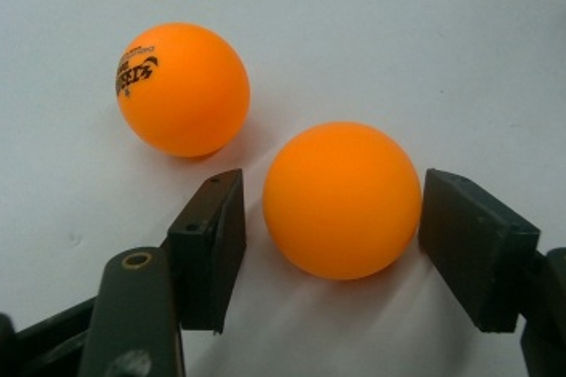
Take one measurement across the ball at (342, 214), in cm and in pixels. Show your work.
Actual size ≈ 3.7 cm
Edge pixels: (342, 122), (342, 278)
Apparent size = 278 - 122 = 156 px
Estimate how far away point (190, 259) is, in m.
0.066
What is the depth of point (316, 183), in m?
0.075
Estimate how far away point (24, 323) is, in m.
0.096
